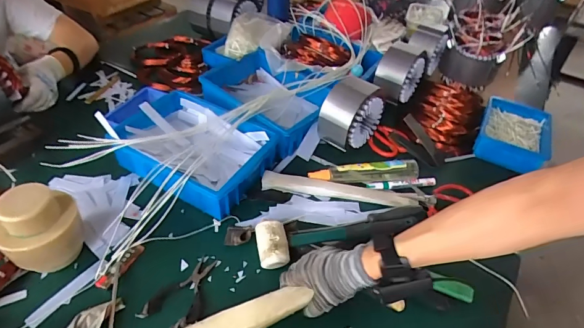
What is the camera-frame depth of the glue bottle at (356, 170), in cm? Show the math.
Edges: (307, 176), (419, 169)
True size parallel to the image plane ~ 23.0 cm
Size in pixels = sqrt((419 - 307)**2 + (176 - 169)**2) = 112 px
Focal length ~ 380 px
Depth = focal length * true size / size in pixels = 380 * 23.0 / 112 = 78.0 cm
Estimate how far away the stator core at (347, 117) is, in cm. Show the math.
Edges: (367, 81), (334, 145)
True size parallel to the image plane ~ 15.2 cm
Size in pixels = sqrt((367 - 334)**2 + (145 - 81)**2) = 72 px
Depth = focal length * true size / size in pixels = 380 * 15.2 / 72 = 80.2 cm
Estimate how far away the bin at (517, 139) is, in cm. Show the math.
Edges: (479, 130), (552, 154)
True size parallel to the image plane ~ 17.8 cm
Size in pixels = sqrt((552 - 479)**2 + (154 - 130)**2) = 77 px
Depth = focal length * true size / size in pixels = 380 * 17.8 / 77 = 87.8 cm
